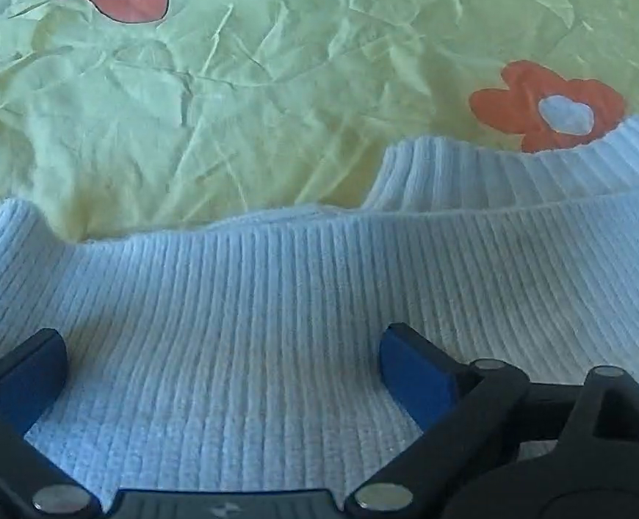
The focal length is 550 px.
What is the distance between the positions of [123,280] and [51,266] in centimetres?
2.4

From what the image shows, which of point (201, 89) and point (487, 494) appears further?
point (201, 89)

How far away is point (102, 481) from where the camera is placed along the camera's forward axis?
11.0 cm

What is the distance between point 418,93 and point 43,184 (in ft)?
0.609

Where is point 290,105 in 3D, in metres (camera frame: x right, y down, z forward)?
(-0.013, -0.074, 0.261)

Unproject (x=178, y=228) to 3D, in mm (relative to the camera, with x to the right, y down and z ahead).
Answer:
(-52, -11, 201)

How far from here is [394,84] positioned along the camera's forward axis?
273mm

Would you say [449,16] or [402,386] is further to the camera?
[449,16]

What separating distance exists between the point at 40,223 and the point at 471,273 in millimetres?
136

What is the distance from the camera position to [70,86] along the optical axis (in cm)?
27.4

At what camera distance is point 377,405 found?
0.132 metres

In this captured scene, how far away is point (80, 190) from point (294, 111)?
0.106 meters

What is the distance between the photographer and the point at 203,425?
0.410 ft

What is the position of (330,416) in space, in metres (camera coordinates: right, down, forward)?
(0.003, 0.038, 0.129)

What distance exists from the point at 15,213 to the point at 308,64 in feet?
0.611

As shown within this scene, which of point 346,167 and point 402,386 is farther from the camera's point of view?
point 346,167

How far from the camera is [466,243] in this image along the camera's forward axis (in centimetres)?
17.5

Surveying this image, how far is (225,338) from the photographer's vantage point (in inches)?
5.69

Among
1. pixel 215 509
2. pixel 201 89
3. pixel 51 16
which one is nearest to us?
pixel 215 509

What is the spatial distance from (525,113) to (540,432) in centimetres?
20.7

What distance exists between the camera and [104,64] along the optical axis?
29.0 centimetres

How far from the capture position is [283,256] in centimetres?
16.6

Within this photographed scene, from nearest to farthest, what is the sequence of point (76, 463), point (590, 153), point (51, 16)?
point (76, 463) < point (590, 153) < point (51, 16)
